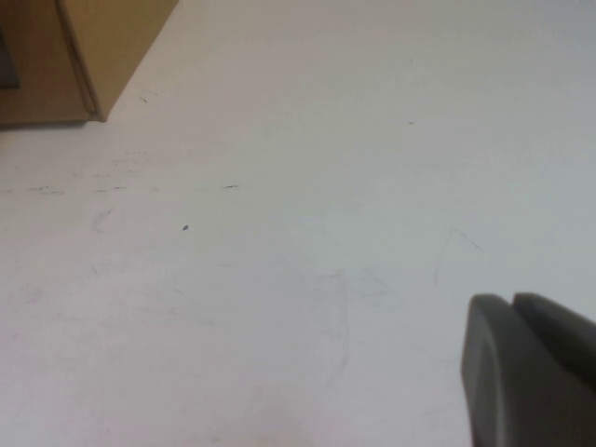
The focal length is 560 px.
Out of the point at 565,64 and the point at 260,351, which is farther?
the point at 565,64

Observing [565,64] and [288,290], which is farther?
[565,64]

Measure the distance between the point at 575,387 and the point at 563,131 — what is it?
0.37 m

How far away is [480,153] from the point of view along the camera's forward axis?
0.39 metres

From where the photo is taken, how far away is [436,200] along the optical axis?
0.35 meters

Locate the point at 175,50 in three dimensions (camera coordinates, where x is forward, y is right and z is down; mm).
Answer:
(536, -109, -170)

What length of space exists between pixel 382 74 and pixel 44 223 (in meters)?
0.29

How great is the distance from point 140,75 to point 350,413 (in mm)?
370

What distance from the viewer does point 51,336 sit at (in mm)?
285

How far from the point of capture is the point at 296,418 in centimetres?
24.3

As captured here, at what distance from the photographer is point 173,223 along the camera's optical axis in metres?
0.35

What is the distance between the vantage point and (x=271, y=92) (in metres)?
0.47

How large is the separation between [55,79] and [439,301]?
31.5 cm

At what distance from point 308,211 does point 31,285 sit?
0.16m

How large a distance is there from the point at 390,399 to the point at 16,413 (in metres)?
0.17

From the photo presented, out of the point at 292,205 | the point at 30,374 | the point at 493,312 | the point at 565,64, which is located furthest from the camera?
the point at 565,64

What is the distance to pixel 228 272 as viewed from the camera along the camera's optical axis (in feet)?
1.02

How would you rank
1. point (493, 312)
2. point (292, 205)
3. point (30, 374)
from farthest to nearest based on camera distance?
point (292, 205)
point (30, 374)
point (493, 312)

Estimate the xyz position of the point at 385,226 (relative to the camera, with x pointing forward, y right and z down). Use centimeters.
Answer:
(33.3, 5.6, -0.2)

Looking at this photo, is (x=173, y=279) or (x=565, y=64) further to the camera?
(x=565, y=64)

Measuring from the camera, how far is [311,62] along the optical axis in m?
0.50

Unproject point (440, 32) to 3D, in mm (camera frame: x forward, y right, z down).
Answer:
(539, 142, -188)

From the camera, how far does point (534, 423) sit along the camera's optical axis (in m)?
0.07
